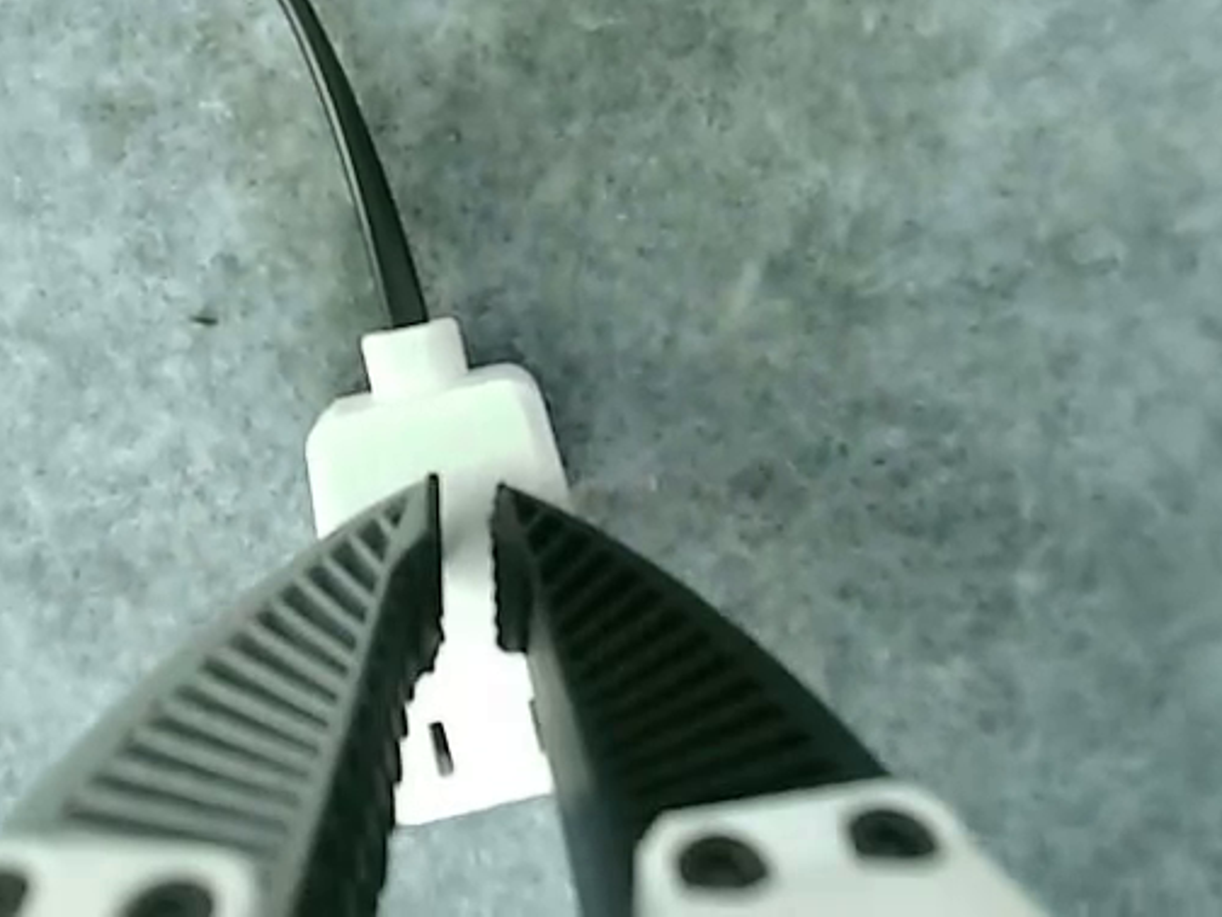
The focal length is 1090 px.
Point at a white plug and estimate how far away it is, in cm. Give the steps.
Pixel: (437, 418)
Edges: (399, 330), (512, 799)
Size in pixels = √((512 − 399)² + (799 − 330)²) = 482 px
True size ≈ 5.5 cm
Distance = focal length × true size / size in pixels = 1090 × 5.5 / 482 = 12.4 cm
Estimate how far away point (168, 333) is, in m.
0.136
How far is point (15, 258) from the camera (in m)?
0.136
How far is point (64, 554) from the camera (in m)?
0.142
